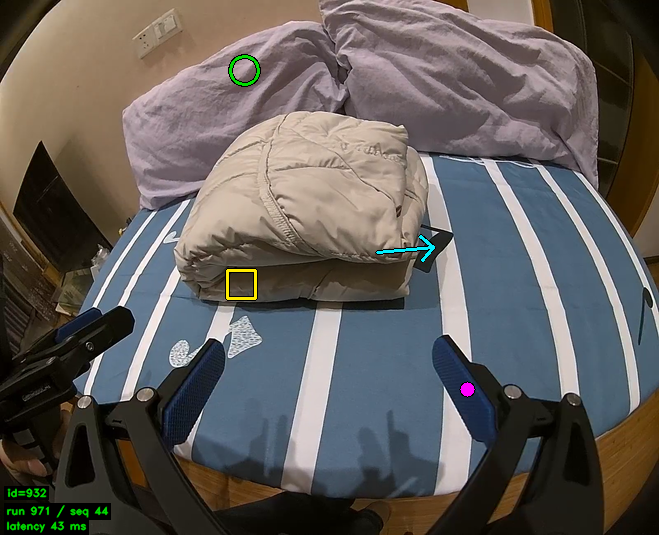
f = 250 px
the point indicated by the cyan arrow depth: 29 cm
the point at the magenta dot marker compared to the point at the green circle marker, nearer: the point at the magenta dot marker
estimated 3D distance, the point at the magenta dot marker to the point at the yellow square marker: 25 cm
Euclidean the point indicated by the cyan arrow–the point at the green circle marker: 47 cm
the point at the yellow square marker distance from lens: 28 cm
